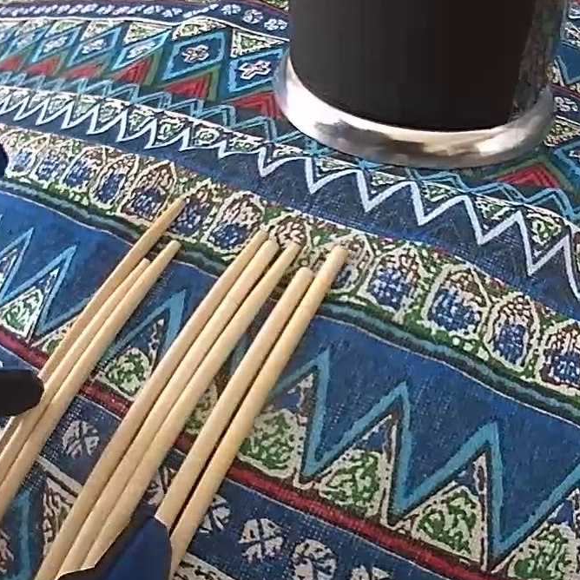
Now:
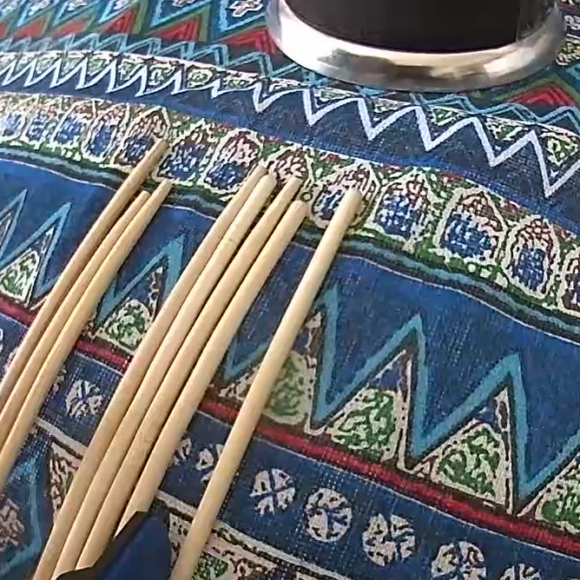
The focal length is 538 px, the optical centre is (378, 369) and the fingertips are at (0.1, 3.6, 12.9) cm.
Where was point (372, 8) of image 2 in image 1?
[375, 80]
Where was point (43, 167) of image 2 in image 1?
[51, 207]
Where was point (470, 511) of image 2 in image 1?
[447, 567]
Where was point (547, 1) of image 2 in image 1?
[540, 83]
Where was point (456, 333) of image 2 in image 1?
[439, 402]
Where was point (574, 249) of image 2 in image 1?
[553, 325]
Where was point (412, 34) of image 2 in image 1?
[411, 109]
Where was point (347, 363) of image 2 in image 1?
[336, 424]
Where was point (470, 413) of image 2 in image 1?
[449, 476]
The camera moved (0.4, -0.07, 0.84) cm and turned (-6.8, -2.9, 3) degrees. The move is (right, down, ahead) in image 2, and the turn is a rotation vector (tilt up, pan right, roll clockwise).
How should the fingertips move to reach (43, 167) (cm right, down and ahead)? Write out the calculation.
Match in image 1: (51, 207)
Lens distortion: too large to triangulate
Estimated depth ≈ 15.6 cm
Right of the camera ≈ -12.1 cm
Down from the camera ≈ -7.3 cm
Offset = (right, down, depth) - fingertips = (-12.1, -7.3, 15.6) - (0.1, 3.6, 12.9) = (-12.2, -10.9, 2.7) cm
Between the fingers? no
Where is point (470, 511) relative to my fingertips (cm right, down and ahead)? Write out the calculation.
Match in image 1: (447, 567)
Lens distortion: too large to triangulate
Estimated depth ≈ 11.7 cm
Right of the camera = (x - centre x) * depth / focal length = (470 - 378) * 11.7 / 538 = 2.0 cm
Down from the camera = (y - centre y) * depth / focal length = (511 - 369) * 11.7 / 538 = 3.1 cm
Offset = (right, down, depth) - fingertips = (2.0, 3.1, 11.7) - (0.1, 3.6, 12.9) = (1.9, -0.5, -1.2) cm
Between the fingers? yes
